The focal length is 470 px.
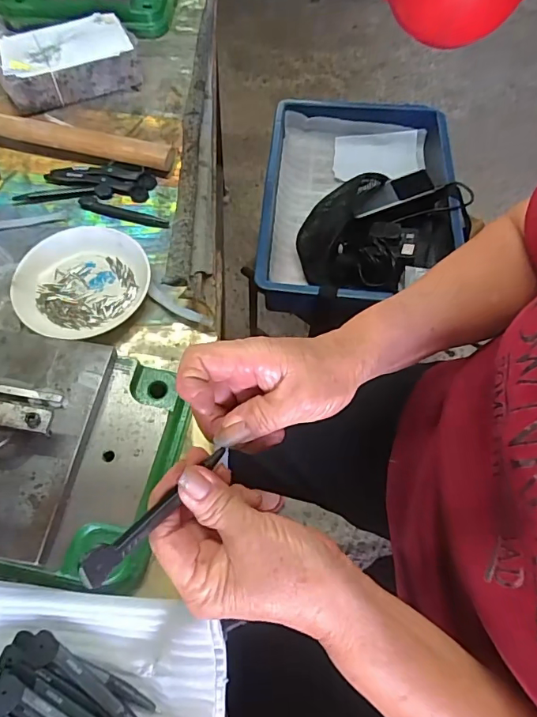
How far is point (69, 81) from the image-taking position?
0.521m

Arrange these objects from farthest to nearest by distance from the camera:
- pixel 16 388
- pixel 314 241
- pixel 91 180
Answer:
pixel 314 241
pixel 91 180
pixel 16 388

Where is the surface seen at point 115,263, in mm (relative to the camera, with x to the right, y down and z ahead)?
(-146, -90, 434)

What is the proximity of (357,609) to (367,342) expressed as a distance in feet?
0.480

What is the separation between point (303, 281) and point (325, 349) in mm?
471

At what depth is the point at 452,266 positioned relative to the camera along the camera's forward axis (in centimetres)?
33.5

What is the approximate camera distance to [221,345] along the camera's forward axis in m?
0.266

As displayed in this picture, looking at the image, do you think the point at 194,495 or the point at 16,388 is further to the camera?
the point at 16,388

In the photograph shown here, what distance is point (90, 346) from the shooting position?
1.113 feet

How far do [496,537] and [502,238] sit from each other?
0.199 m

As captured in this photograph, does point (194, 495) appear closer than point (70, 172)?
Yes

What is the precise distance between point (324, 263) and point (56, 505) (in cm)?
46.8

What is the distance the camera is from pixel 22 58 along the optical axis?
19.81 inches

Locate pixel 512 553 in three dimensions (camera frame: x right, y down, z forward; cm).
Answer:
(13.1, 10.6, 26.0)

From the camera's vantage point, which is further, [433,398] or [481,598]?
[433,398]

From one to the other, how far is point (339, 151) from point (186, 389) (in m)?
0.711

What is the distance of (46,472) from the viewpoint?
29.5cm

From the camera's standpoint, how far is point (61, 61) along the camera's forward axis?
1.674 ft

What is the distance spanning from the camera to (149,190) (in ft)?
1.570

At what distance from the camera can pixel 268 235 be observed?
0.699 m

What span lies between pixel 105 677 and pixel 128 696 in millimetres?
18

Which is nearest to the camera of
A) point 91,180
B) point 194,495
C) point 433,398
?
point 194,495

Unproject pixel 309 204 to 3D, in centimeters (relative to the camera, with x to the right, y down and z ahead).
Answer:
(6.4, -26.1, 79.4)
